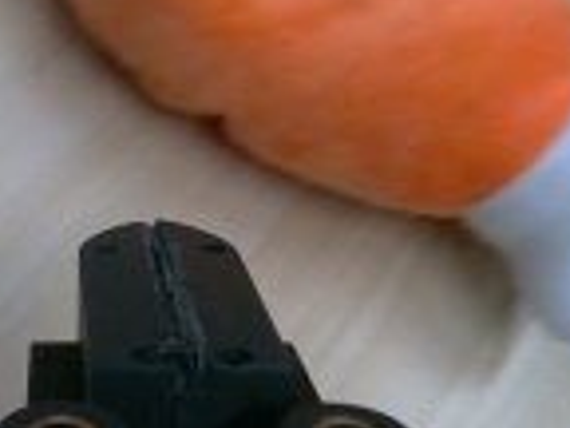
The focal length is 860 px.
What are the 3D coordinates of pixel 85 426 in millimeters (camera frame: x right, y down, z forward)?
(-17, 18, 72)

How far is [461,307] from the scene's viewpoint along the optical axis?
18.7 centimetres

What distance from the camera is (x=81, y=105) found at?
0.572ft

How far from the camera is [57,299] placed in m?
0.16

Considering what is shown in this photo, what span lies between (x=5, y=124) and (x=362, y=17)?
7.1 cm

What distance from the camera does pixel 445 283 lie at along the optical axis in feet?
0.62

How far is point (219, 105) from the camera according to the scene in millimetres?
162

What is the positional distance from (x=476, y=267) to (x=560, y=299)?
25mm

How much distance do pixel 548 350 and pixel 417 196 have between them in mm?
47

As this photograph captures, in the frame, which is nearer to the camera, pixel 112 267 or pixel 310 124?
pixel 112 267

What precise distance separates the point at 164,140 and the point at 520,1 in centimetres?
6.9

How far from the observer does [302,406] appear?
8.0cm

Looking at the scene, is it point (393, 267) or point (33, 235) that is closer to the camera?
point (33, 235)

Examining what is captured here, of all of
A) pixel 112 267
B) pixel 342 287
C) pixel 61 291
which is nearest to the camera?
pixel 112 267

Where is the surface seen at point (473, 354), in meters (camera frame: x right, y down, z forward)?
(0.036, 0.028, 0.183)

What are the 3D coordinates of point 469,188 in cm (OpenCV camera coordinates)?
(3.1, -0.4, 16.5)

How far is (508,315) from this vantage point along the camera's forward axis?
190 mm

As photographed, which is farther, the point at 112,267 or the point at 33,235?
the point at 33,235

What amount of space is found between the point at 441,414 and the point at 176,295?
0.10 metres

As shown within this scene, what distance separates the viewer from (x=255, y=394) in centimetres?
8.2

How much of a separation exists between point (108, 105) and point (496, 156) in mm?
74

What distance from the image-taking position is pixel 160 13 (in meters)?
0.15

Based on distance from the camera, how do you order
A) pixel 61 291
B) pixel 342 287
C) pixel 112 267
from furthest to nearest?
1. pixel 342 287
2. pixel 61 291
3. pixel 112 267
